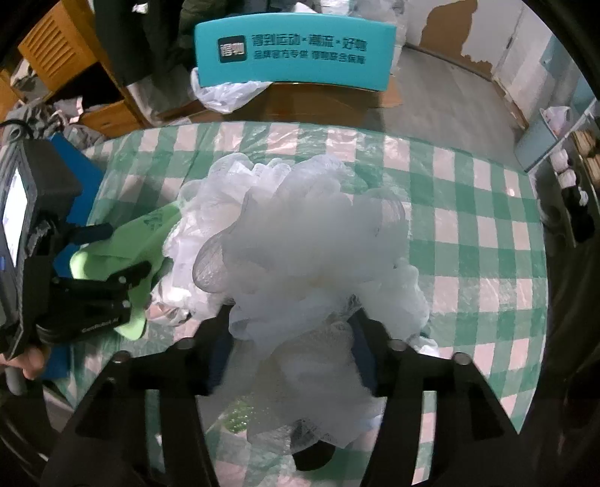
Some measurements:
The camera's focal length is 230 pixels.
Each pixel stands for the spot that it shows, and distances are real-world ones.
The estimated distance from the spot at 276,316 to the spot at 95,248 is 24.0 cm.
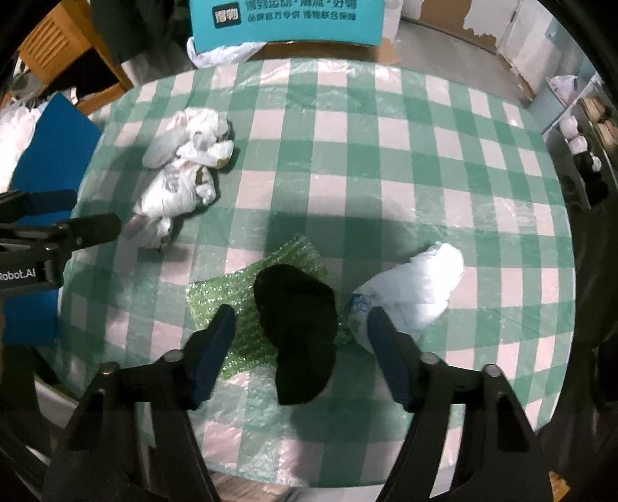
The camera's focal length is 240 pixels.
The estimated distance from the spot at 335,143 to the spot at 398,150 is 5.9 cm.
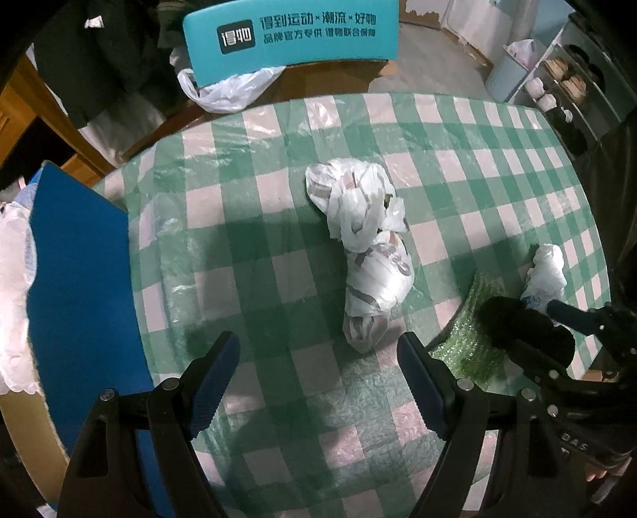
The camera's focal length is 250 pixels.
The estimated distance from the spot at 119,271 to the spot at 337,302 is 18.2 cm.
